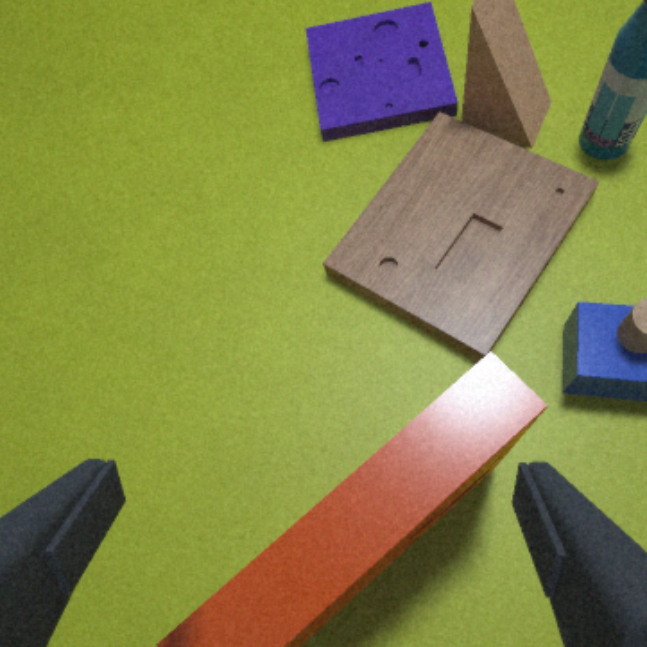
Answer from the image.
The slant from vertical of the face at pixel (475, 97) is 0 deg.
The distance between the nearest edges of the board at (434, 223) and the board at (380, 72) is 1.0 cm.
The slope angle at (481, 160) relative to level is 0 deg.
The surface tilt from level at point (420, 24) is 0 deg.
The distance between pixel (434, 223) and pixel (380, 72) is 18.9 cm.
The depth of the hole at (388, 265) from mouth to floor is 0.7 cm.
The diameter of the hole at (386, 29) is 2.6 cm.
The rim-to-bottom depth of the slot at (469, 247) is 0.7 cm.
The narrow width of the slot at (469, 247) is 2.9 cm.
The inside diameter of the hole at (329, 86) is 2.1 cm.
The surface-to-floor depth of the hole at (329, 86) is 0.5 cm.
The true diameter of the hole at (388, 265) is 1.6 cm.
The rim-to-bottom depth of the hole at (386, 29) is 0.5 cm.
